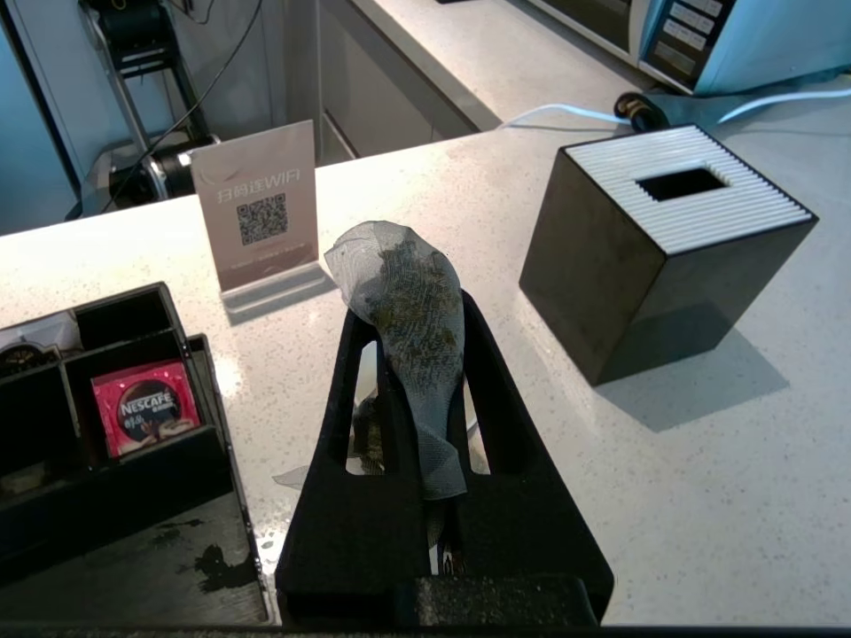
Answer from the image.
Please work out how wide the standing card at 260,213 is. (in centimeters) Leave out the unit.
9.7
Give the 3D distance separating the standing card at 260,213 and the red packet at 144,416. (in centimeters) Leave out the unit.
19.6
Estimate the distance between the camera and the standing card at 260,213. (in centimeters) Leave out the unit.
50.1
